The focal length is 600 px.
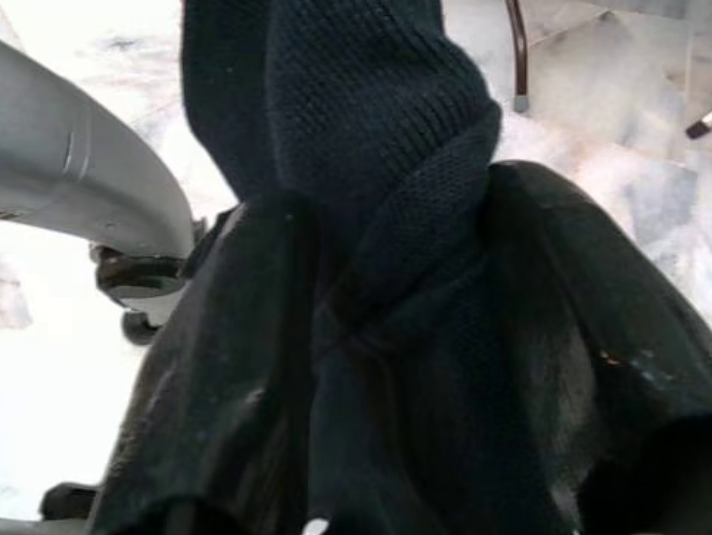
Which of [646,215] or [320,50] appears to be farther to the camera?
[646,215]

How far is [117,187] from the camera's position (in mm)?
389

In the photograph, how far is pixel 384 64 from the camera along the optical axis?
7.6 centimetres

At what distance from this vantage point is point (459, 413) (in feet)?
0.296

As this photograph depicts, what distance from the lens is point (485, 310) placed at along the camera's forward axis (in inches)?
3.35

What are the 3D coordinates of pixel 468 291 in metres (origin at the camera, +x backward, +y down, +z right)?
(-0.085, 0.003, 0.016)

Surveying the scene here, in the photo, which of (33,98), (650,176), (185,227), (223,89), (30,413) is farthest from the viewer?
(650,176)

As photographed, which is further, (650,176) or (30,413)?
(650,176)

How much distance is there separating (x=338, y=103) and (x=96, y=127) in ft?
1.090

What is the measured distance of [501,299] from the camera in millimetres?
81

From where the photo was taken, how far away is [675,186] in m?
0.974

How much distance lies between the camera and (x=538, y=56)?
3.465ft

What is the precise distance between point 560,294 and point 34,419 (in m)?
0.917

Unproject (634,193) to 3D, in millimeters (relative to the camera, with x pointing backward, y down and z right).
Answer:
(-966, -122, 460)

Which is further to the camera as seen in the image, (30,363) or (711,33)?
(711,33)

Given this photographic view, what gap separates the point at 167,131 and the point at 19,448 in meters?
0.523

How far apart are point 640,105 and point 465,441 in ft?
3.614

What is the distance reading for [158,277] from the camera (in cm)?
49.3

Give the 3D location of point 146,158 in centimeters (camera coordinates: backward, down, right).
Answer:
(-41.7, -7.8, -14.9)

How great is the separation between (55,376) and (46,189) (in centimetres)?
59.1

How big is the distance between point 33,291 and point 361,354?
925mm

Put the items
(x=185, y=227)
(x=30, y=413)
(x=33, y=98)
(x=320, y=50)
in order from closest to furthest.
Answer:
(x=320, y=50)
(x=33, y=98)
(x=185, y=227)
(x=30, y=413)

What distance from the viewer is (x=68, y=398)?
83.5 centimetres
